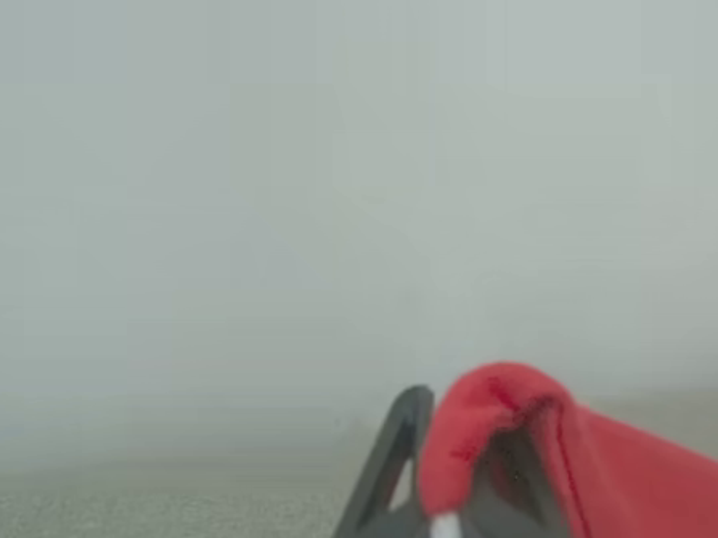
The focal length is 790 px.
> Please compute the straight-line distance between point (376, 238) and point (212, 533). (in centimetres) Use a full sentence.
The distance of point (376, 238) from point (212, 533) is about 23.0 cm.
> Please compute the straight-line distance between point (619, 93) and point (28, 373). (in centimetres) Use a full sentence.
The distance of point (619, 93) from point (28, 373) is about 38.3 cm.
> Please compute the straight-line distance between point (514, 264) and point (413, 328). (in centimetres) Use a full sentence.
The distance of point (514, 264) from point (413, 328) is about 7.8 cm.
